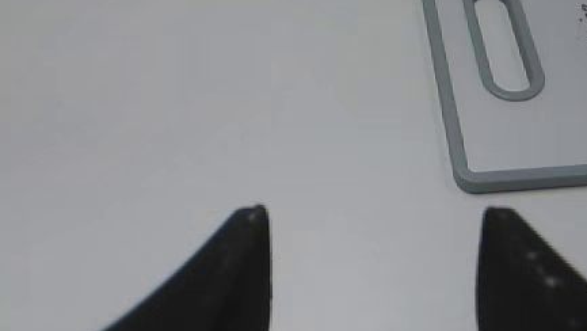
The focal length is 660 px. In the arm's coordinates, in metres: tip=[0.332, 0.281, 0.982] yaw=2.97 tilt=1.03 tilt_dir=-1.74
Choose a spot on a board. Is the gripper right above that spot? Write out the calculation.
Board: at (467, 88)
Spot straight below the gripper: below the picture
Offset right in the picture: about 0.063 m
Offset up in the picture: about 0.209 m
Picture right, in the arm's axes = (cos(yaw), sin(yaw)) = (cos(2.97), sin(2.97)) = (-0.985, 0.171)
Picture up, in the arm's axes = (-sin(yaw), cos(yaw)) = (-0.171, -0.985)
Move = offset right * picture right + offset up * picture up = 0.063 * (-0.985, 0.171) + 0.209 * (-0.171, -0.985) = (-0.098, -0.195) m
New position = tip + move = (0.332, 0.281) + (-0.098, -0.195) = (0.234, 0.086) m
Length of the move = sqrt((-0.098)^2 + (-0.195)^2) = 0.218 m
Lined up (within 0.02 m)? 0.218 >= 0.02, so no
